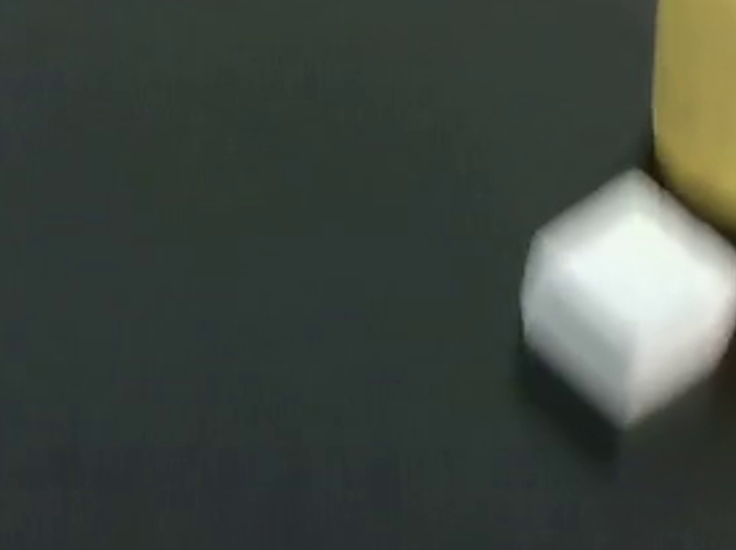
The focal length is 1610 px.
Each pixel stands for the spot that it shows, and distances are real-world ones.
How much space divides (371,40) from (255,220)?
0.076m

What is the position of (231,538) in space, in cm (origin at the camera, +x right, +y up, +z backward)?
(-2.9, -5.6, -34.8)

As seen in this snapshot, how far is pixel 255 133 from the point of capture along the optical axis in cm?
42.8

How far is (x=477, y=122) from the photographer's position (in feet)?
1.415

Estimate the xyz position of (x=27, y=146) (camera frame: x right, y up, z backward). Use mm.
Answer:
(-87, 33, -424)

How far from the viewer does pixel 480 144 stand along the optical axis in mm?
426

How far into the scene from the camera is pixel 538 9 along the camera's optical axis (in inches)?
18.28

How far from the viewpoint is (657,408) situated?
0.365 metres

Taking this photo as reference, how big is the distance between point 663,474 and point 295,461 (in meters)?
0.082

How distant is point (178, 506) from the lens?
35.3 centimetres

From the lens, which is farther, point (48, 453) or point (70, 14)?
point (70, 14)

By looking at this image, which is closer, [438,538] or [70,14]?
[438,538]

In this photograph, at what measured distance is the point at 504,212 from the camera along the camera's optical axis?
0.409 m

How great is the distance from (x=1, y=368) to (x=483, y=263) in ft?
0.381

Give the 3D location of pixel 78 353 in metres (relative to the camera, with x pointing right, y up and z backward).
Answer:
(-0.066, -0.018, -0.379)

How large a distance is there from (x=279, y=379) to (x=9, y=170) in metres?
0.097

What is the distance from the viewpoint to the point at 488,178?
0.417 meters

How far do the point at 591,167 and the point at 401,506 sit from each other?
115 millimetres

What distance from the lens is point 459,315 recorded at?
0.386m

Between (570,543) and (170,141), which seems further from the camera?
(170,141)
